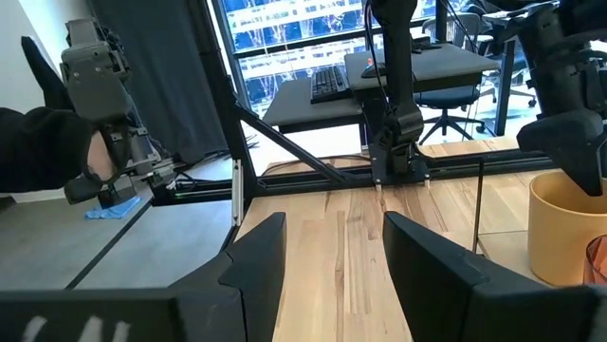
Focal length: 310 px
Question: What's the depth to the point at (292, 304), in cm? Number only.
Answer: 48

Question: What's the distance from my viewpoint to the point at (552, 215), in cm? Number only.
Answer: 33

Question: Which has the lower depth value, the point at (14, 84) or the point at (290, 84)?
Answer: point at (290, 84)

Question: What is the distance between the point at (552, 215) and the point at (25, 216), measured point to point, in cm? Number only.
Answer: 398

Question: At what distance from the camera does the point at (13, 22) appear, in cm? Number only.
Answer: 224

